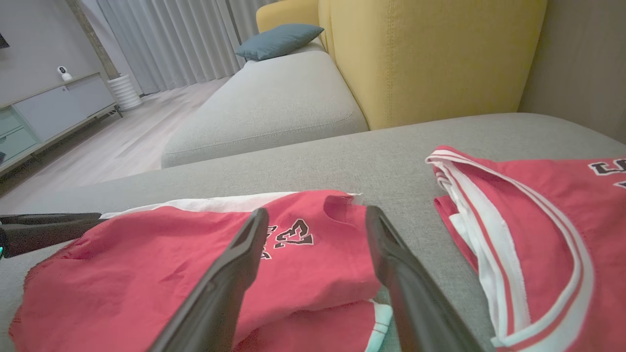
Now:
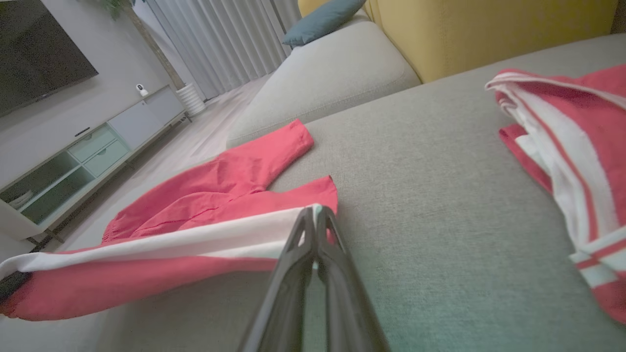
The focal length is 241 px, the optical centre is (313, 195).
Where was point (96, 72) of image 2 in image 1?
[6, 44]
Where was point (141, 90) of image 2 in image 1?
[63, 73]
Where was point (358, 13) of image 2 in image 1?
[314, 41]
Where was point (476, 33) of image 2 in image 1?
[416, 92]
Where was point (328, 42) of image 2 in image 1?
[283, 64]
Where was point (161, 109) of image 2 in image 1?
[85, 98]
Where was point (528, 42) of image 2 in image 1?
[457, 106]
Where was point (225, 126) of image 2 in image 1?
[162, 128]
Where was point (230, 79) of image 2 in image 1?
[174, 78]
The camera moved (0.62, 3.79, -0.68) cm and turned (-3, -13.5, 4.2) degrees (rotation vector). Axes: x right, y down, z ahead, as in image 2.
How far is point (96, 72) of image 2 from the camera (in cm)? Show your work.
In image 1: (6, 44)
Lens distortion: too large to triangulate
Estimated depth ≈ 230.0 cm
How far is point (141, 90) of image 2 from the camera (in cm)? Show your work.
In image 1: (63, 73)
Lens distortion: too large to triangulate
Estimated depth ≈ 274.9 cm
